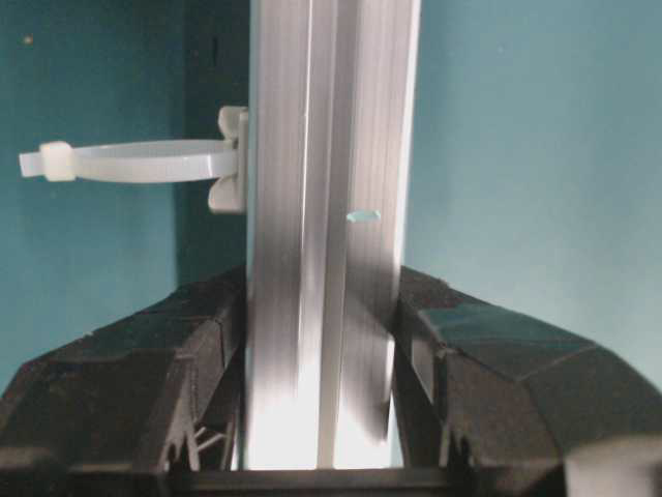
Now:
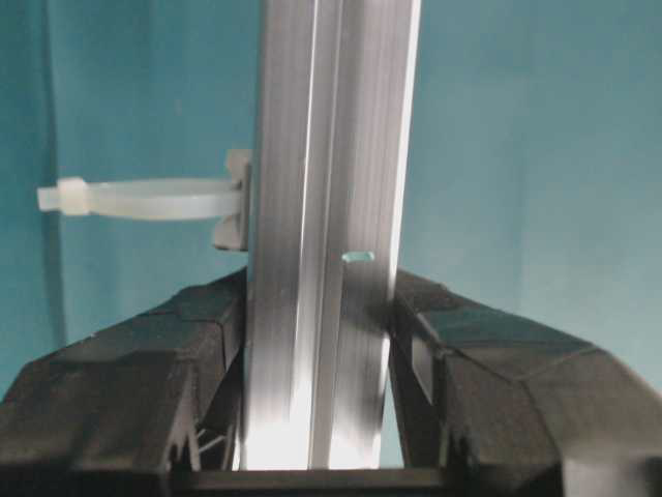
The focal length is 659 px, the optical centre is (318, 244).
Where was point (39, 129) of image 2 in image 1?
out of view
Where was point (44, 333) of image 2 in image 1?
out of view
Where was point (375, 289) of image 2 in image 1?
moved
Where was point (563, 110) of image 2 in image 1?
out of view
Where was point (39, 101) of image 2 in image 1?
out of view
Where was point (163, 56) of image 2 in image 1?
out of view
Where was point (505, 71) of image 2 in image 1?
out of view
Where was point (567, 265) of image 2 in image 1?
out of view
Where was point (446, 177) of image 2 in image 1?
out of view
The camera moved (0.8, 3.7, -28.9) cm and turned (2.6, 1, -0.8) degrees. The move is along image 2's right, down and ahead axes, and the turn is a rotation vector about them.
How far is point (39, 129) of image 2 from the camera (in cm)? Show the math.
Match in image 1: out of view, so can't triangulate
Estimated depth ≈ 46.4 cm
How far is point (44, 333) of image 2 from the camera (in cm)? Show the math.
Match in image 1: out of view, so can't triangulate
Estimated depth ≈ 49.5 cm
